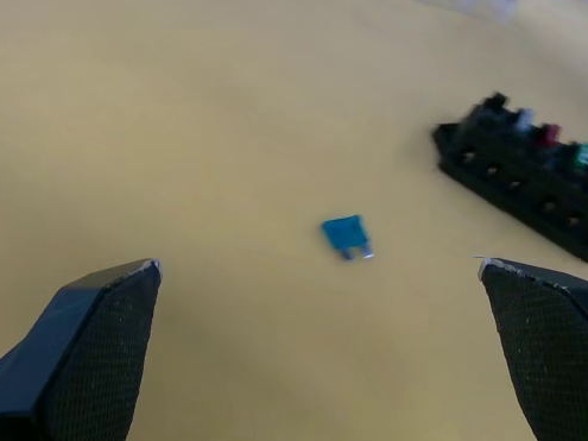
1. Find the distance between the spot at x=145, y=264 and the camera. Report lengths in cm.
About 9.5 cm
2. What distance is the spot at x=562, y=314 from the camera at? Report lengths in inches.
About 3.0 in
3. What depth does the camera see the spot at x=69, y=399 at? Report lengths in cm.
About 6.0 cm
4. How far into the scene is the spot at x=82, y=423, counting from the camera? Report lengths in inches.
About 2.5 in
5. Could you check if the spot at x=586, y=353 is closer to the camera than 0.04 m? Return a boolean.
False
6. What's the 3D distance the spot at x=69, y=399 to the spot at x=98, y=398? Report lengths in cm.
About 0.8 cm
